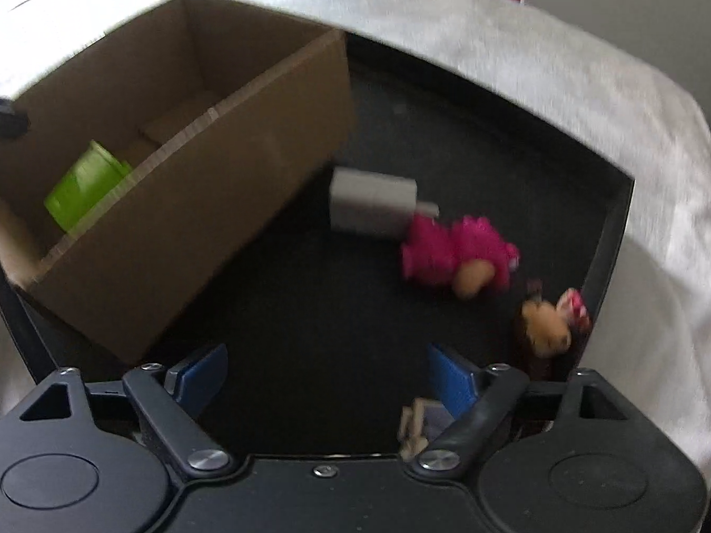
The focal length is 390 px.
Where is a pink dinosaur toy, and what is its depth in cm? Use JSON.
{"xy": [467, 255], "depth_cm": 18.4}
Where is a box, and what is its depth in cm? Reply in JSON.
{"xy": [204, 94], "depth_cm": 29.2}
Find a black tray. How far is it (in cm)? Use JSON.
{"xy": [318, 319], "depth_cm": 20.1}
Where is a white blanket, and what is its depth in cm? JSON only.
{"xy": [590, 77], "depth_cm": 35.4}
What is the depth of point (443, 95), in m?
0.287
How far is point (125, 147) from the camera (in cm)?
26.5
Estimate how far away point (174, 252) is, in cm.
16.1
